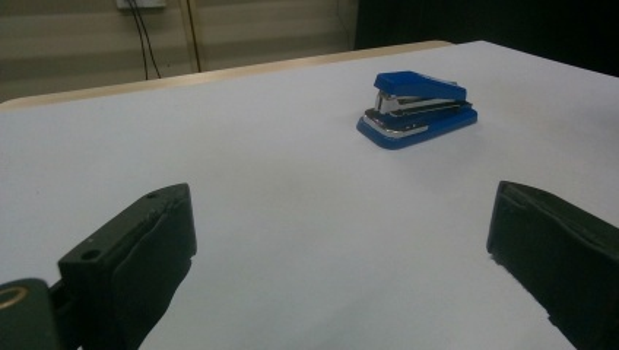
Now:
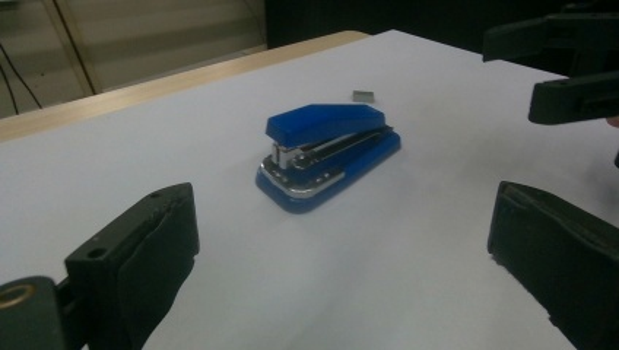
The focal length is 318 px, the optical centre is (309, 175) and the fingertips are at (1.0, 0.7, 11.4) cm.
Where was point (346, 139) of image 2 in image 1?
[433, 104]
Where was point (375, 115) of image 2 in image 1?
[460, 89]
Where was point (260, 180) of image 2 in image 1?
[361, 125]
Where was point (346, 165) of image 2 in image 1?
[431, 122]
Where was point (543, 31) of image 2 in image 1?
out of view
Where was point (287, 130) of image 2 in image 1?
[391, 81]
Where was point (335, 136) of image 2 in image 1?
[426, 97]
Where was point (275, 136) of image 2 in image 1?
[381, 86]
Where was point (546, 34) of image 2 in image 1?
out of view
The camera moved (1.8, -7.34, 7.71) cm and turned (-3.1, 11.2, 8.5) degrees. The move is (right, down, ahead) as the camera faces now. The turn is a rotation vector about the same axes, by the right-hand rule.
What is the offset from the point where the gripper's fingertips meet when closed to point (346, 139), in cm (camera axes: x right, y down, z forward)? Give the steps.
In image 1: (433, 104)
Lens distortion: small
Without the rotation = (433, 104) rotated by (3.1, -11.2, -8.5) degrees = (355, 77)
Parallax in y = 77 − 139 = -62 px
Pixels from centre = 77 − 175 = -98 px
Depth = (focal length × move down − pixels from centre × move ahead) ÷ parallax = (318 × (-7.34) − (-98) × 7.71) ÷ (-62) = (-2334.12 − (-755.58)) ÷ (-62) = -1578.54 ÷ (-62) = 25.5 cm
Right of the camera = (x − centre x) × depth ÷ focal length = (346 − 309) × 25.5 ÷ 318 = 3.0 cm
Down from the camera = (y − centre y) × depth ÷ focal length = (139 − 175) × 25.5 ÷ 318 = -2.9 cm
From the fingertips = (right, down, depth) − fingertips = (3.0, -2.9, 25.5) − (1.0, 0.7, 11.4) = (2.0, -3.6, 14.1) cm
Is that point where the fingertips would close? no
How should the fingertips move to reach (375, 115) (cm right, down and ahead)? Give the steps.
In image 1: (460, 89)
Lens distortion: small
Without the rotation = (460, 89) rotated by (3.1, -11.2, -8.5) degrees = (377, 61)
Parallax in y = 61 − 115 = -54 px
Pixels from centre = 61 − 175 = -114 px
Depth = (focal length × move down − pixels from centre × move ahead) ÷ parallax = (318 × (-7.34) − (-114) × 7.71) ÷ (-54) = (-2334.12 − (-878.94)) ÷ (-54) = -1455.18 ÷ (-54) = 26.9 cm
Right of the camera = (x − centre x) × depth ÷ focal length = (375 − 309) × 26.9 ÷ 318 = 5.6 cm
Down from the camera = (y − centre y) × depth ÷ focal length = (115 − 175) × 26.9 ÷ 318 = -5.1 cm
From the fingertips = (right, down, depth) − fingertips = (5.6, -5.1, 26.9) − (1.0, 0.7, 11.4) = (4.6, -5.8, 15.5) cm
Is that point where the fingertips would close? no
